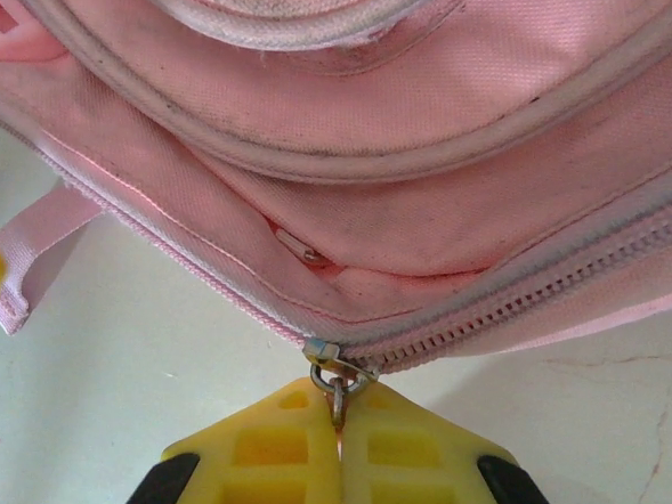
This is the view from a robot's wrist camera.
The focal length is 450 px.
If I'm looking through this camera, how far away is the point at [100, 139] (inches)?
4.0

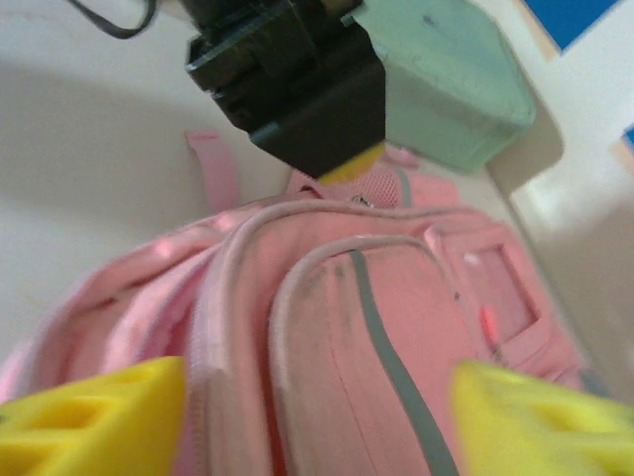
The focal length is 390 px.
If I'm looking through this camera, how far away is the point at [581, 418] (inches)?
2.8

